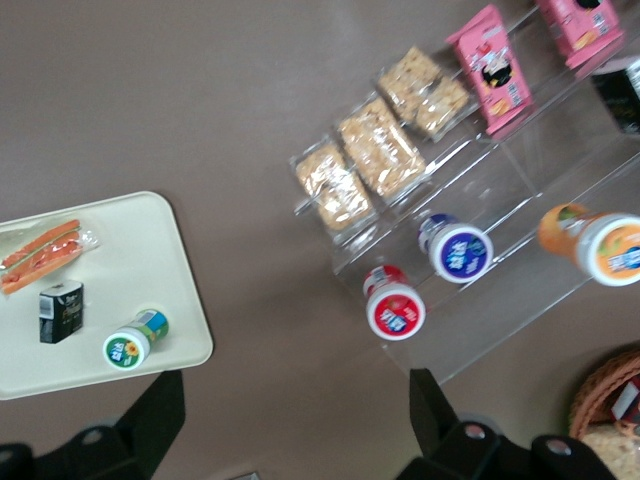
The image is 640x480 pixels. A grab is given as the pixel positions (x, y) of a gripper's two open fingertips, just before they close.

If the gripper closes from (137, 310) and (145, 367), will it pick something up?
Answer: Yes

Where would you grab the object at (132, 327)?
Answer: [[115, 321], [156, 358]]

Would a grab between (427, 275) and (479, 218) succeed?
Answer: Yes

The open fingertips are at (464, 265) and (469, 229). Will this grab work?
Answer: No

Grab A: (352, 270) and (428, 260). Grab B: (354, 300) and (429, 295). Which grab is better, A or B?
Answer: B

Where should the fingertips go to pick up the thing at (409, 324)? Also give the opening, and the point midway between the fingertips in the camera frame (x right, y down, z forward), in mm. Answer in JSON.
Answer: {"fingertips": [[357, 314], [427, 291]], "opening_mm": 77, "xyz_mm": [71, 65, 403]}

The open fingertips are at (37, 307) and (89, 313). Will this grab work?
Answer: Yes

